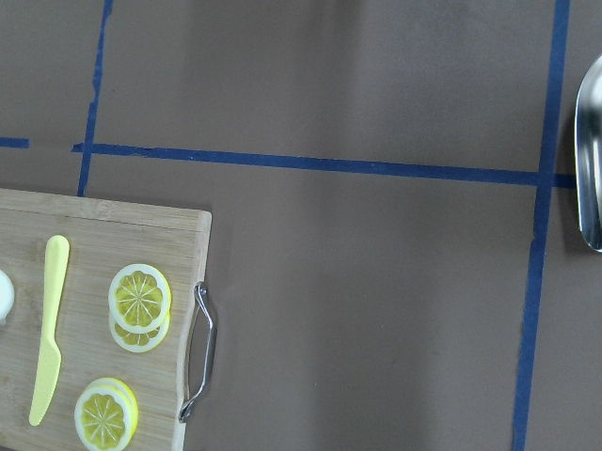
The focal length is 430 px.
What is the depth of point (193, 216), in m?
0.371
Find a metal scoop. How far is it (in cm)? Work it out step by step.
Position in the image: (588, 112)
Edge pixels: (588, 70), (588, 244)
Size in pixels = 244 - 70 = 174 px
Real size ≈ 11.5 cm
Depth = focal length · real size / size in pixels = 430 · 11.5 / 174 = 28.4 cm
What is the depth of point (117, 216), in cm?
38.9
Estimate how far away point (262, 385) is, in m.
0.363
